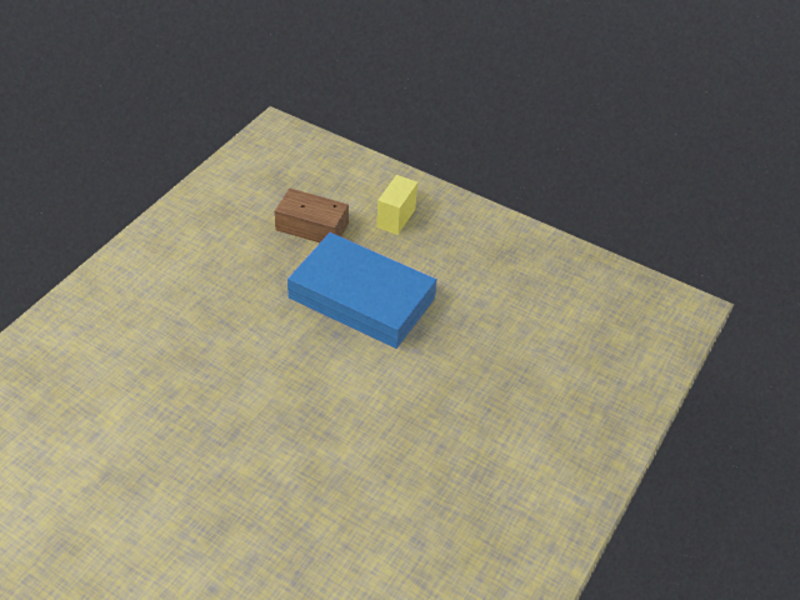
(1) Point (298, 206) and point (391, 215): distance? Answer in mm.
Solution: 107
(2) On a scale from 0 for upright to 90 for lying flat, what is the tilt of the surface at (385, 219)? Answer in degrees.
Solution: 0
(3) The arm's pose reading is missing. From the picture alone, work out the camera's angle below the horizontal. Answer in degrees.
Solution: 47
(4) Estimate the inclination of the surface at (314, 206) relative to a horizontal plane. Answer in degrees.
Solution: 0
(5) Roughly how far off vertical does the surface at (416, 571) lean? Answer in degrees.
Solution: 90
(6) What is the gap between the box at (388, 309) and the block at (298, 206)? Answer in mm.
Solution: 9
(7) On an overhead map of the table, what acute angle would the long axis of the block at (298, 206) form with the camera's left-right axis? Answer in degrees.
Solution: 20
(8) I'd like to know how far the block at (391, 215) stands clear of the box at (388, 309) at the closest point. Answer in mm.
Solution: 63
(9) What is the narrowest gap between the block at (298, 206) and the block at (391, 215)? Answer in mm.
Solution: 33
